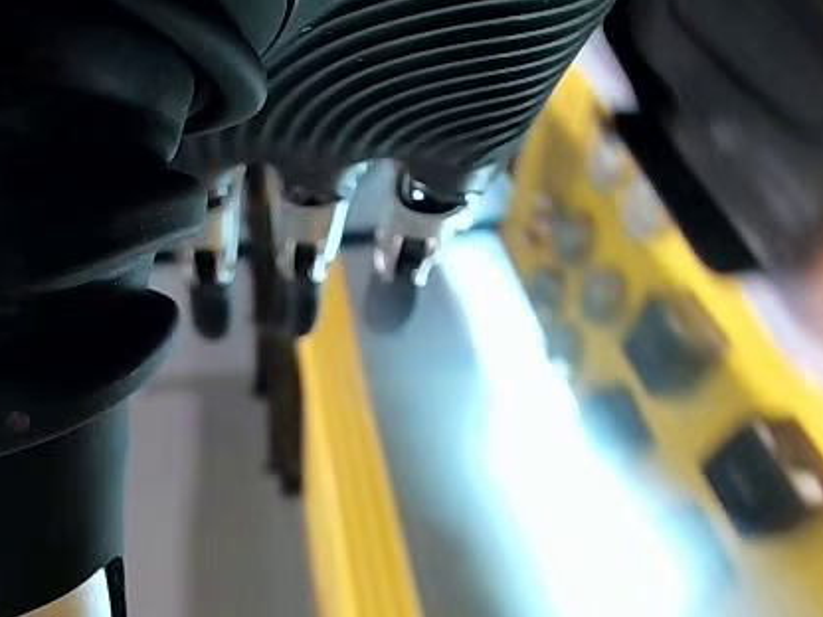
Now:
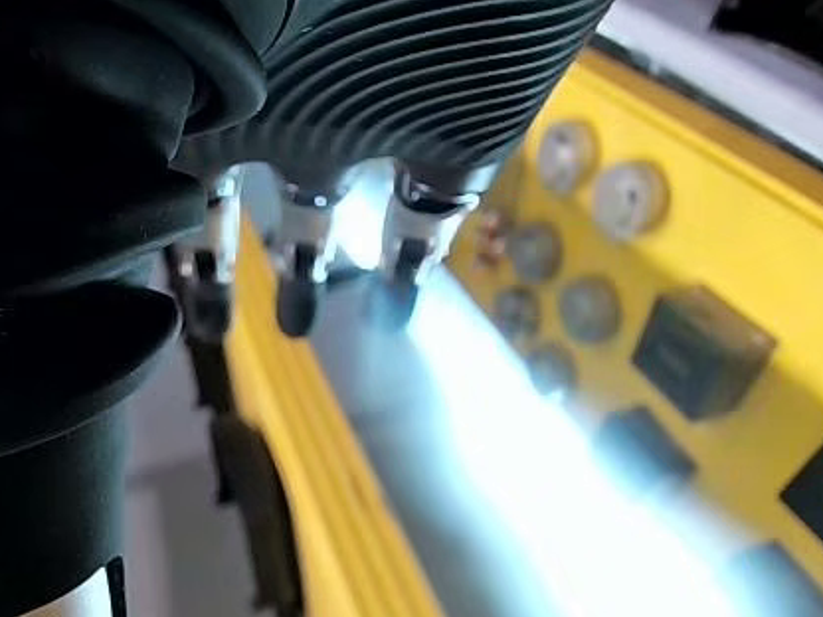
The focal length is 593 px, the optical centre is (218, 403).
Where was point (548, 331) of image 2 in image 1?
[569, 311]
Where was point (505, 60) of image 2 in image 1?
on the gripper
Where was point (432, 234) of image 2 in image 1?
on the gripper
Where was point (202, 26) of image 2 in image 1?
on the gripper
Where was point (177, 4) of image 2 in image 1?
on the gripper
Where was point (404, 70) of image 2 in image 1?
on the gripper
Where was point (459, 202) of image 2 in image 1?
on the gripper
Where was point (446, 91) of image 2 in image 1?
on the gripper
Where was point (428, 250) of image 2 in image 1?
on the gripper
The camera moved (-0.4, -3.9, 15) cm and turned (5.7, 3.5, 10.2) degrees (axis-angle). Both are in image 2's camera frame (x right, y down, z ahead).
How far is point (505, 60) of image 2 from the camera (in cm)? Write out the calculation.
Match in image 1: it moves with the camera, so can't triangulate
Depth ≈ 8.6 cm
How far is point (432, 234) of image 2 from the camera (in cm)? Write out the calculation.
Match in image 1: it moves with the camera, so can't triangulate
Depth ≈ 14.9 cm
